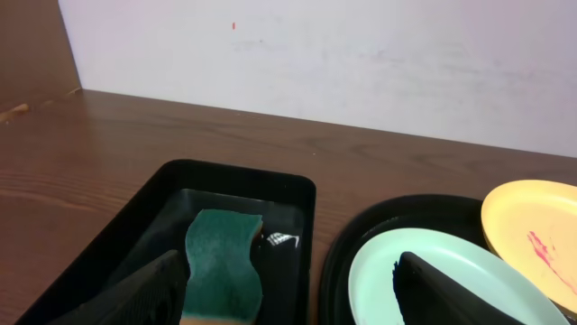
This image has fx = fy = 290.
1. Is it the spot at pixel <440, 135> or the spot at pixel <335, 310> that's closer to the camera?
The spot at pixel <335, 310>
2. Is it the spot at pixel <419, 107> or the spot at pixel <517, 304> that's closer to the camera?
The spot at pixel <517, 304>
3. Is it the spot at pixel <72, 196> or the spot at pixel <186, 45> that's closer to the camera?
The spot at pixel <72, 196>
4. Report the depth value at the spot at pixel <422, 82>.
Approx. 54.8 centimeters
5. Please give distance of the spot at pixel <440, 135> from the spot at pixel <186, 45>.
Approx. 53.7 centimeters
